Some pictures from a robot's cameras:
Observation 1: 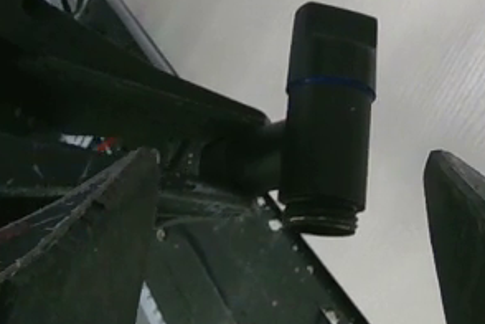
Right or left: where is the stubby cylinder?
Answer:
Right
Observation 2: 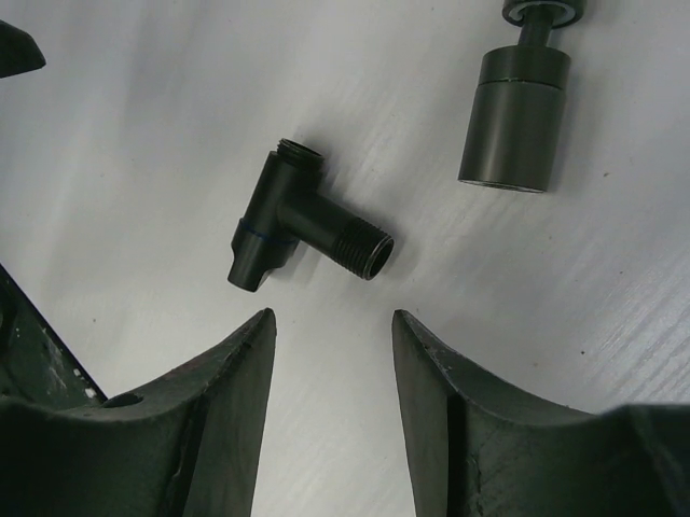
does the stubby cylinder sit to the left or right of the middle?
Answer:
Right
